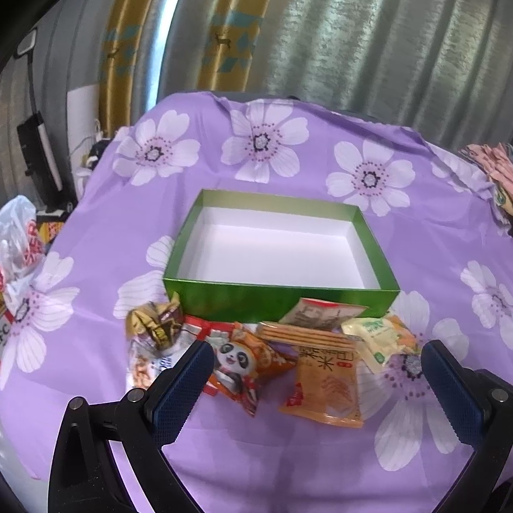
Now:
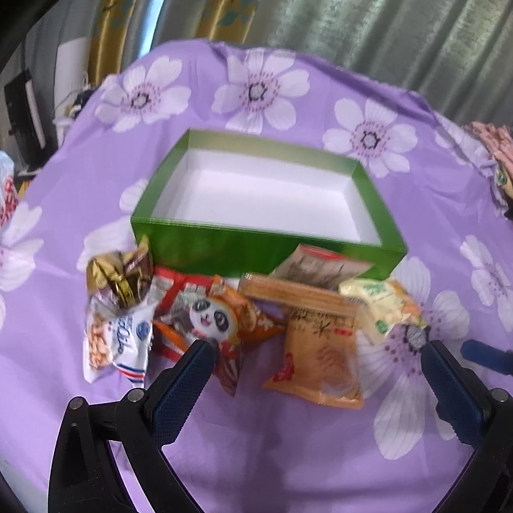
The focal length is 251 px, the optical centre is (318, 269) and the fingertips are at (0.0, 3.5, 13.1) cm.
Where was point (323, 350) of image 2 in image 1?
[327, 380]
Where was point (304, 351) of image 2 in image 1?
[311, 381]
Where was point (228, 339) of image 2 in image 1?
[248, 374]
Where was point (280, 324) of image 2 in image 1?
[292, 360]
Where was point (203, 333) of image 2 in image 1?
[228, 369]
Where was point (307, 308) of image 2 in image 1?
[313, 346]
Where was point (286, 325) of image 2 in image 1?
[296, 360]
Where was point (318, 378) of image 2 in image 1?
[323, 403]
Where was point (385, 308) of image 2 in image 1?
[382, 342]
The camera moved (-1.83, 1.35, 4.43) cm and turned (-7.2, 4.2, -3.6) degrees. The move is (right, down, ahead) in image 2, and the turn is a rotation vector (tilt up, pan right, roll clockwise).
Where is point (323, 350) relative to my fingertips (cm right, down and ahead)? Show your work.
In image 1: (327, 380)
Lens distortion: small
Corrected for the turn = (327, 380) rotated by (7.2, -4.2, 3.6) degrees = (303, 344)
Parallax in x = 303 - 323 = -20 px
Pixels from centre = 303 - 318 = -15 px
Depth = (focal length * move right - pixels from centre * move ahead) / parallax = (251 * (-1.83) - (-15) * 4.43) / (-20) = (-459.33 - (-66.45)) / (-20) = -392.88 / (-20) = 19.6 cm
Right of the camera ~ 0.5 cm
Down from the camera ~ 6.6 cm
From the fingertips = (right, down, depth) - fingertips = (0.5, 6.6, 19.6) - (0.0, 3.5, 13.1) = (0.5, 3.1, 6.5) cm
Between the fingers? no
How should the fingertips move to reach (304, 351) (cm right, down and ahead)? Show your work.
In image 1: (311, 381)
Lens distortion: small
Corrected for the turn = (311, 381) rotated by (7.2, -4.2, 3.6) degrees = (287, 344)
Parallax in x = 287 - 304 = -17 px
Pixels from centre = 287 - 318 = -31 px
Depth = (focal length * move right - pixels from centre * move ahead) / parallax = (251 * (-1.83) - (-31) * 4.43) / (-17) = (-459.33 - (-137.33)) / (-17) = -322 / (-17) = 18.9 cm
Right of the camera ~ -1.1 cm
Down from the camera ~ 6.5 cm
From the fingertips = (right, down, depth) - fingertips = (-1.1, 6.5, 18.9) - (0.0, 3.5, 13.1) = (-1.1, 3.0, 5.8) cm
Between the fingers? no
